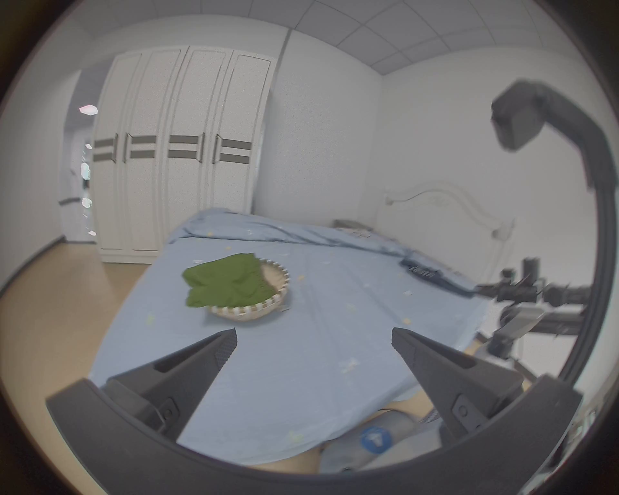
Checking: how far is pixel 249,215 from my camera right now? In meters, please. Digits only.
1.27
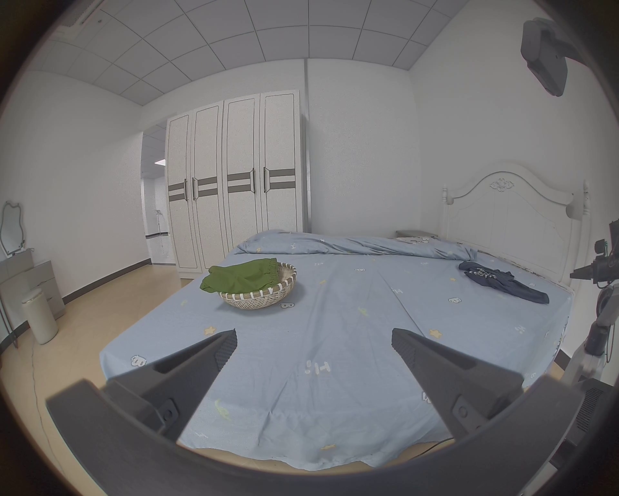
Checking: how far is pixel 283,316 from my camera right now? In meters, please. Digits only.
0.45
